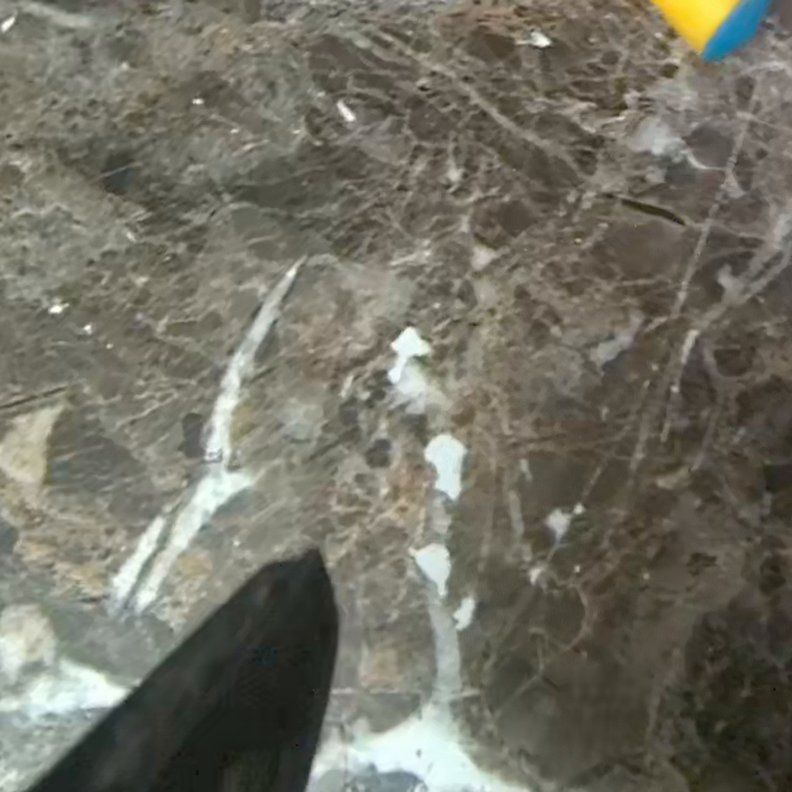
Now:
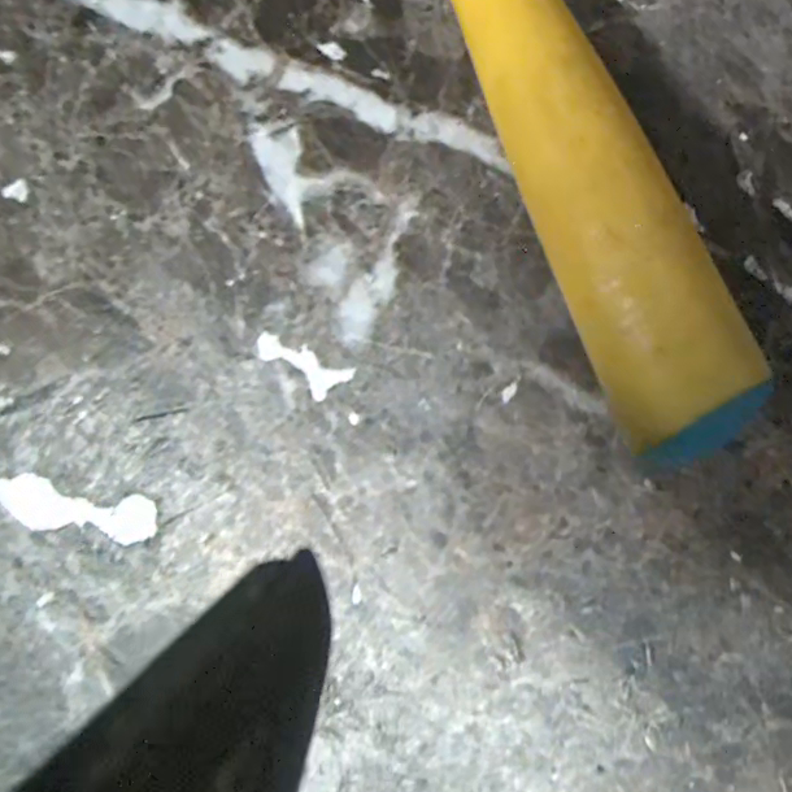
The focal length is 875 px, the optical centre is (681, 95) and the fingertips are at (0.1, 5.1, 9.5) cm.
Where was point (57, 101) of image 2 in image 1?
out of view
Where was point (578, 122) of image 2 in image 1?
out of view
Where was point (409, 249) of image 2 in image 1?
out of view
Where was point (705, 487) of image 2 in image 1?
[171, 60]
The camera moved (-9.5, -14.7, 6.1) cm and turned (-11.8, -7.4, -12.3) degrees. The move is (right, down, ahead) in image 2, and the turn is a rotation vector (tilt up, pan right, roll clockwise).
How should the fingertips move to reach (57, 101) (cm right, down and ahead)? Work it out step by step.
In image 1: out of view, so can't triangulate
Depth ~ 16.6 cm
Right of the camera = (x - centre x) * depth / focal length = (57 - 681) * 16.6 / 875 = -11.8 cm
Down from the camera = (y - centre y) * depth / focal length = (101 - 95) * 16.6 / 875 = 0.1 cm
From the fingertips = (right, down, depth) - fingertips = (-11.8, 0.1, 16.6) - (0.1, 5.1, 9.5) = (-11.9, -5.0, 7.1) cm
If I closed now, would that point be between the fingertips? no
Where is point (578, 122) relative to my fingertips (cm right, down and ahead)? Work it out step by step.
In image 1: out of view, so can't triangulate
Depth ~ 14.5 cm
Right of the camera = (x - centre x) * depth / focal length = (578 - 681) * 14.5 / 875 = -1.7 cm
Down from the camera = (y - centre y) * depth / focal length = (122 - 95) * 14.5 / 875 = 0.4 cm
From the fingertips = (right, down, depth) - fingertips = (-1.7, 0.4, 14.5) - (0.1, 5.1, 9.5) = (-1.8, -4.7, 5.0) cm
If I closed now, would that point be between the fingertips? no
